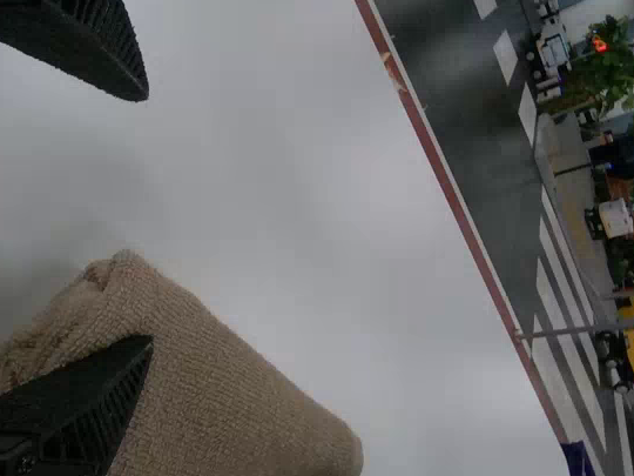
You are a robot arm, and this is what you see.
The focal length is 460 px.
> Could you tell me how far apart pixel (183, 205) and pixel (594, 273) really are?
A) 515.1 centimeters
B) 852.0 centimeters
B
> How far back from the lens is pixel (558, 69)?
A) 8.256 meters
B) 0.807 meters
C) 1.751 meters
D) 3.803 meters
A
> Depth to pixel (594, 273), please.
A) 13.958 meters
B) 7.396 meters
B
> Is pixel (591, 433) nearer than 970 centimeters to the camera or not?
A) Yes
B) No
A
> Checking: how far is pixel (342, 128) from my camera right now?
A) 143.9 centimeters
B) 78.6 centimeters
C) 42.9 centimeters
C
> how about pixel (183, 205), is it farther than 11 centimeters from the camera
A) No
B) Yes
B
